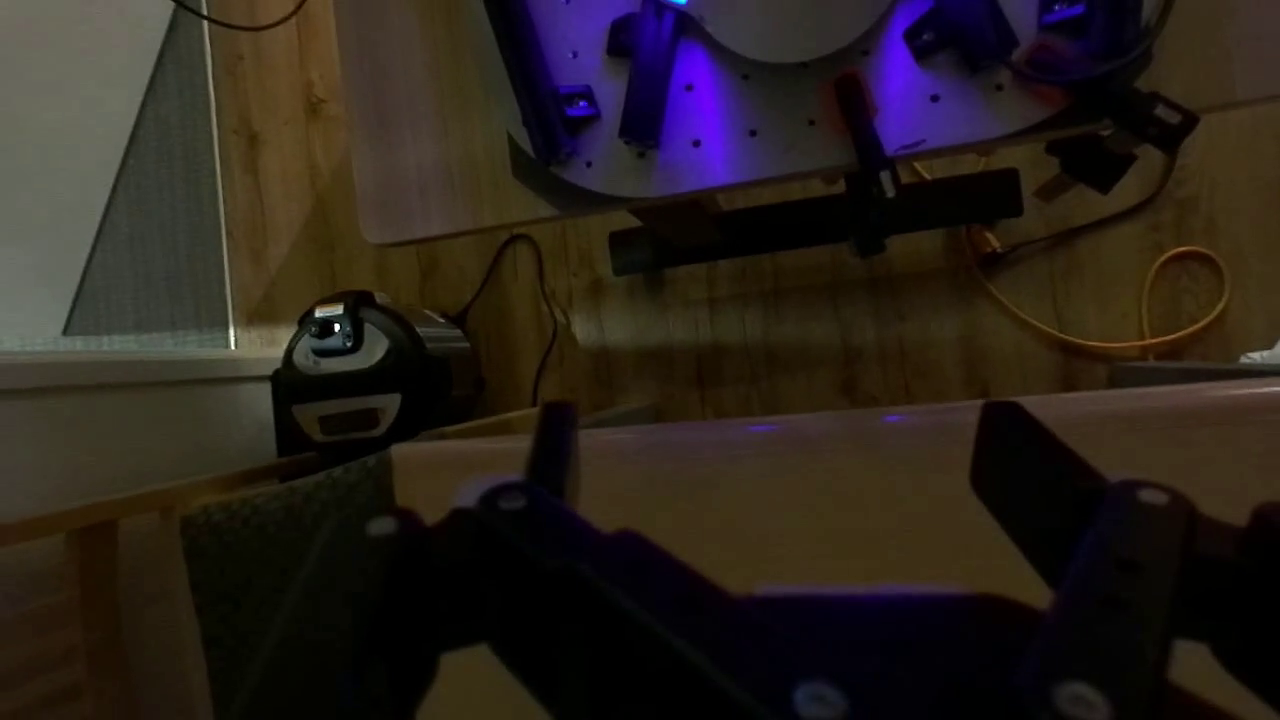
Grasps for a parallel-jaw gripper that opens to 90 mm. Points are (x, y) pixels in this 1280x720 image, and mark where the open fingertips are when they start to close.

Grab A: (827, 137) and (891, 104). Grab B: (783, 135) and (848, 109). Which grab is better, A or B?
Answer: A

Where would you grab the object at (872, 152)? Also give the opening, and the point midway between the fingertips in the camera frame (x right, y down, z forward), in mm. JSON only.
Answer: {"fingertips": [[837, 157], [895, 137]], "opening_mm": 38, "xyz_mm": [148, -143, 487]}

